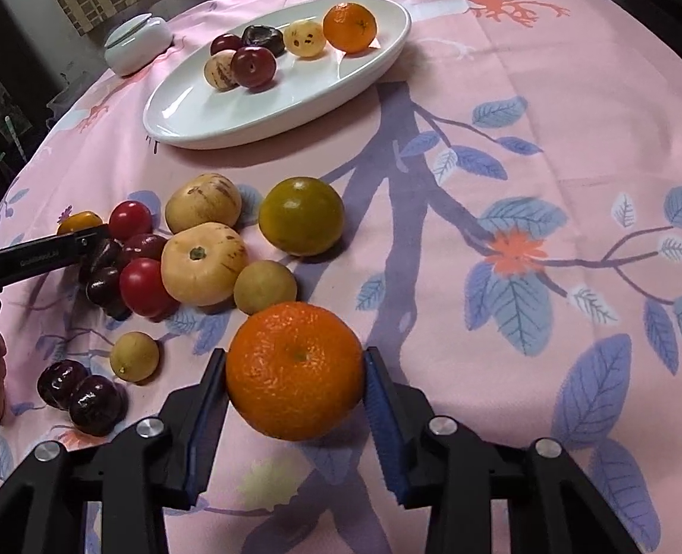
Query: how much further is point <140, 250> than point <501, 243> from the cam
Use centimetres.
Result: 3.8 centimeters
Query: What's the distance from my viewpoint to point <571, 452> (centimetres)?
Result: 9.9 centimeters
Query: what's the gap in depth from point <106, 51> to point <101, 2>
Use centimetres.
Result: 32.7 centimeters
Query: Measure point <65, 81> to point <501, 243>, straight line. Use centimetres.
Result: 195.4 centimeters
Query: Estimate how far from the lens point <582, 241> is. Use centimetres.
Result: 13.7 centimeters
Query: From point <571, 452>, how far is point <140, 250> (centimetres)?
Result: 23.3 centimeters
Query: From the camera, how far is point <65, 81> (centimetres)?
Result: 119.2 centimeters
